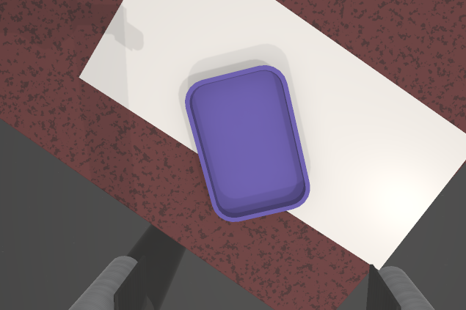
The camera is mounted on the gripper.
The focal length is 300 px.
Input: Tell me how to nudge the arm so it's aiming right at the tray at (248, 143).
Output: left: 14 mm; up: 11 mm
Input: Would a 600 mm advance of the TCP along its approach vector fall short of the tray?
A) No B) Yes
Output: A
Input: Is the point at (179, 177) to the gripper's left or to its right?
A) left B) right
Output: A
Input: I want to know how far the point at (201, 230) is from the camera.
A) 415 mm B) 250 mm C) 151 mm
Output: A
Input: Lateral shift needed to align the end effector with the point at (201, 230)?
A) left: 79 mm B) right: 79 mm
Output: A
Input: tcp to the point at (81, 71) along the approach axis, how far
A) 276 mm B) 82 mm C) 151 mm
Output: A
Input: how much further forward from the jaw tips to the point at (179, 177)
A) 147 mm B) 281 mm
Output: B
